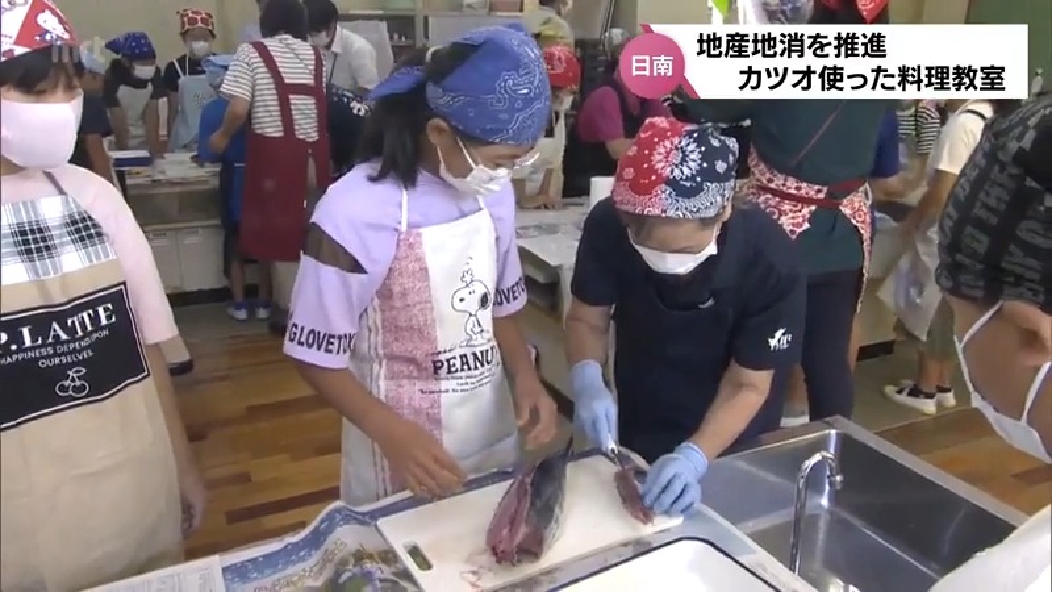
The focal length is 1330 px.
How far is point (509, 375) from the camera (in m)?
2.635
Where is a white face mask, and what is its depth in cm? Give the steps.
Pixel: (675, 259)
Opposite edges: (643, 259), (716, 253)
Span in the image = sqrt((716 - 643)**2 + (259 - 253)**2) = 73 px
Physical span ~ 13.3 cm
Depth = focal length * physical span / span in the image = 1330 * 13.3 / 73 = 242.3 cm
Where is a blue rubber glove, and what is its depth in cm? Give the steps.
Pixel: (593, 404)
Opposite edges: (581, 362), (605, 447)
Span in the image = sqrt((605 - 581)**2 + (447 - 362)**2) = 88 px
Physical span ~ 16.8 cm
Depth = focal length * physical span / span in the image = 1330 * 16.8 / 88 = 253.9 cm
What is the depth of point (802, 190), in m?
3.393
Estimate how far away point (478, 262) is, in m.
2.454
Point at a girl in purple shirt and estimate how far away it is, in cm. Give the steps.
Pixel: (426, 276)
Opposite edges: (399, 490), (466, 36)
Span in the image = sqrt((466 - 399)**2 + (490 - 36)**2) = 459 px
Physical span ~ 81.7 cm
Depth = focal length * physical span / span in the image = 1330 * 81.7 / 459 = 236.7 cm
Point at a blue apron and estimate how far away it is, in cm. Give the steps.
Pixel: (677, 357)
Opposite edges: (669, 451), (688, 275)
Span in the image = sqrt((688 - 669)**2 + (451 - 275)**2) = 177 px
Physical span ~ 34.9 cm
Depth = focal length * physical span / span in the image = 1330 * 34.9 / 177 = 262.2 cm
